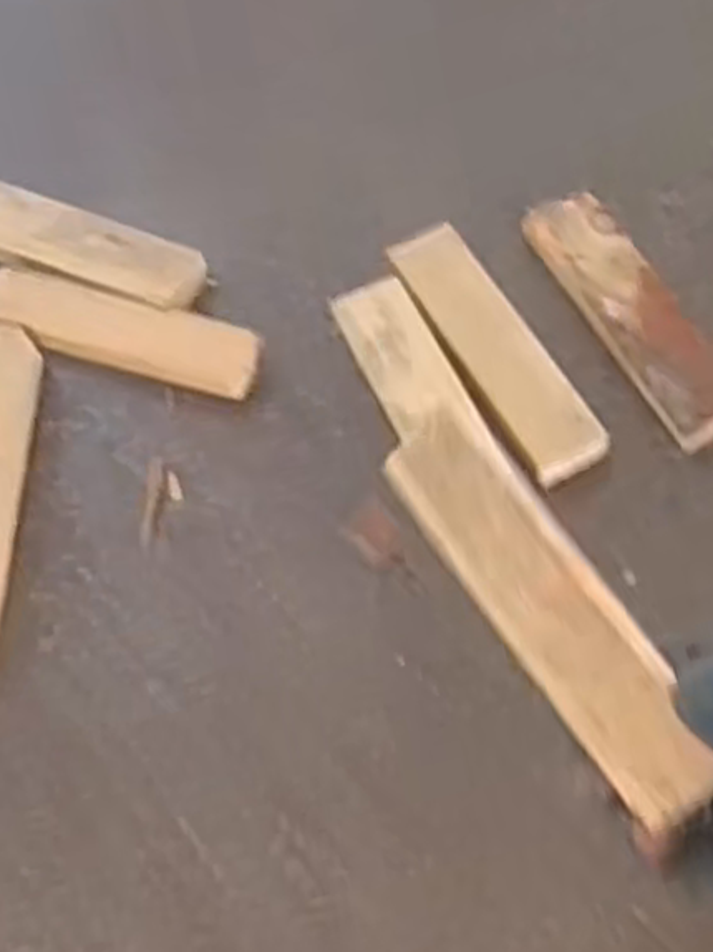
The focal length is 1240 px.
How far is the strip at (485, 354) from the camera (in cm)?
65.0
